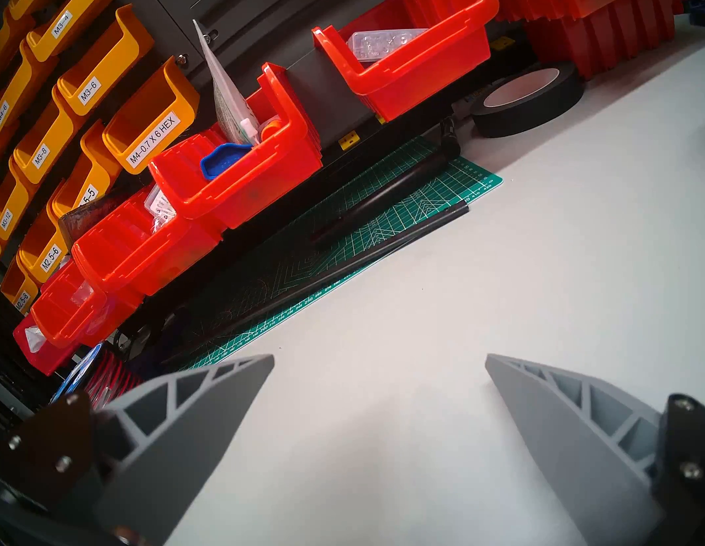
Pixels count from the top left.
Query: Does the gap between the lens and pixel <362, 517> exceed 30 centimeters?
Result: Nope
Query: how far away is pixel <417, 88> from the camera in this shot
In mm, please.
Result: I'd estimate 194 millimeters.
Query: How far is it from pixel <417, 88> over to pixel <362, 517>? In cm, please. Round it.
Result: My estimate is 23 centimeters.
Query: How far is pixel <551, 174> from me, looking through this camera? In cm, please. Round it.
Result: That's 20 centimeters.
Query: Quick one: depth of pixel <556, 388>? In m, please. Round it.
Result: It's 0.07 meters away.
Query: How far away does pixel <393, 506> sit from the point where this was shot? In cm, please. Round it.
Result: The camera is 11 centimeters from pixel <393, 506>.
